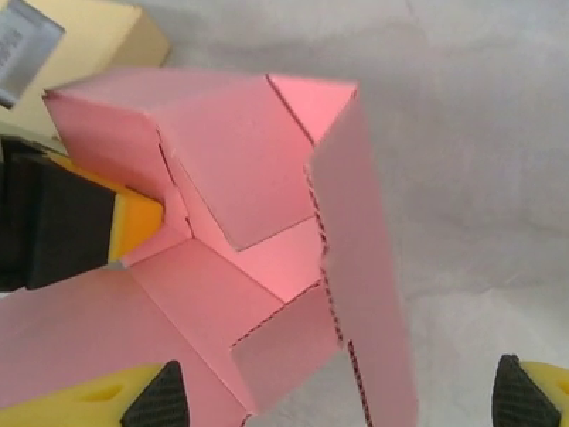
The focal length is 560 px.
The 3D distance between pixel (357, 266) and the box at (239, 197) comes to 4 centimetres.
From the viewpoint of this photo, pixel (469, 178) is 29 centimetres away.
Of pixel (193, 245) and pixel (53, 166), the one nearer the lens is pixel (53, 166).
